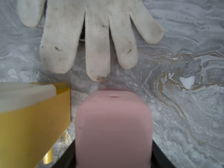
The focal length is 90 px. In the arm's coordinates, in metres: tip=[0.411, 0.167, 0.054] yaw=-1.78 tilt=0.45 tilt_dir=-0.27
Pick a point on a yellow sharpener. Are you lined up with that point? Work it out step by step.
Yellow sharpener: pixel (24, 123)
Spot straight below the gripper: (113, 118)
Error right in the picture: about -0.062 m
Error up in the picture: about 0.025 m (measured in the arm's xy plane; from this camera angle, the point appears below the landing spot)
Picture right, in the arm's axes = (cos(yaw), sin(yaw)) = (cos(-1.78), sin(-1.78)) = (-0.208, -0.978)
Picture up, in the arm's axes = (-sin(yaw), cos(yaw)) = (0.978, -0.208)
Move = error right * picture right + error up * picture up = -0.062 * (-0.208, -0.978) + 0.025 * (0.978, -0.208) = (0.037, 0.055) m
New position = tip + move = (0.411, 0.167) + (0.037, 0.055) = (0.448, 0.222) m
Distance to move = sqrt(0.037^2 + 0.055^2) = 0.066 m
Lined up (within 0.02 m)? 0.066 >= 0.02, so no
